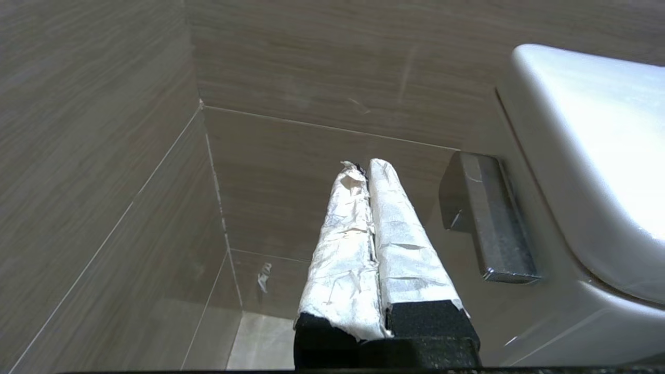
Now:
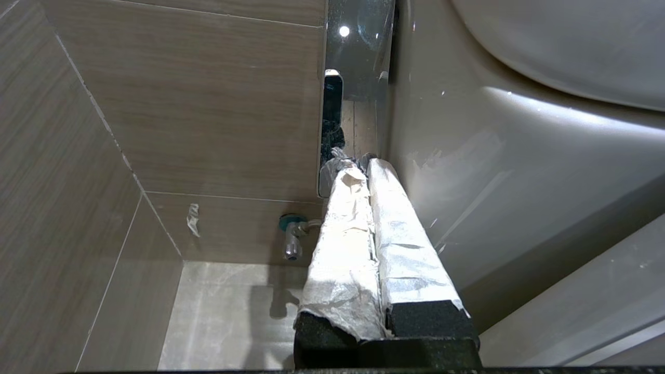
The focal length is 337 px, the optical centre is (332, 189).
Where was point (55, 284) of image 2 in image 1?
[168, 326]
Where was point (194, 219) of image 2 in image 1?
[265, 276]
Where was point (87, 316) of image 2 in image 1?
[178, 356]
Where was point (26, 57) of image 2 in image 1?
[185, 151]
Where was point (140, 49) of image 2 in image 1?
[261, 145]
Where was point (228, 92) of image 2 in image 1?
[320, 179]
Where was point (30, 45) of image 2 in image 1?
[189, 143]
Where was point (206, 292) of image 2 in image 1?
[260, 344]
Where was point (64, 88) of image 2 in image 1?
[199, 170]
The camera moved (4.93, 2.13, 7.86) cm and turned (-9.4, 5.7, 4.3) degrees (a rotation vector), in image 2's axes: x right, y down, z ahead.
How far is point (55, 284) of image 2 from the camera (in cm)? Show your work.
Match in image 1: (168, 326)
Lens distortion: small
With the camera's turn undone = (168, 326) rotated by (9.4, -5.7, -4.3) degrees = (144, 283)
Disparity in x = 144 - 55 = 89 px
Pixels from centre = 144 - 332 = -188 px
Depth = (focal length * move right - pixels from centre * move ahead) / disparity = (337 * 4.93 - (-188) * 7.86) / 89 = (1661.41 - (-1477.68)) / 89 = 3139.09 / 89 = 35.3 cm
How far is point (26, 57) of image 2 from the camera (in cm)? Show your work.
Match in image 1: (185, 151)
Lens distortion: small
With the camera's turn undone = (185, 151) rotated by (9.4, -5.7, -4.3) degrees = (133, 103)
Disparity in x = 133 - 26 = 107 px
Pixels from centre = 133 - 332 = -199 px
Depth = (focal length * move right - pixels from centre * move ahead) / disparity = (337 * 4.93 - (-199) * 7.86) / 107 = (1661.41 - (-1564.14)) / 107 = 3225.55 / 107 = 30.1 cm
